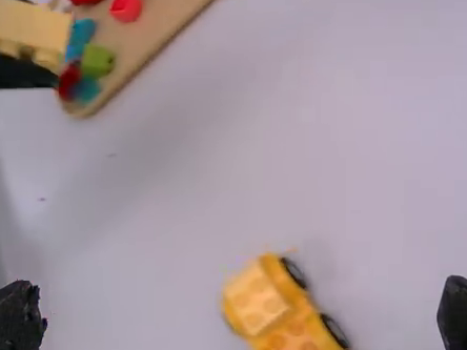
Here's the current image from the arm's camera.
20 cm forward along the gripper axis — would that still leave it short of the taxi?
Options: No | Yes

No

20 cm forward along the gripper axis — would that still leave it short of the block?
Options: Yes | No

No

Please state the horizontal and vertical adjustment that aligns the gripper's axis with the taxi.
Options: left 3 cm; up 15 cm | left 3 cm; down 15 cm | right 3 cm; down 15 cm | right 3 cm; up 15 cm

right 3 cm; down 15 cm

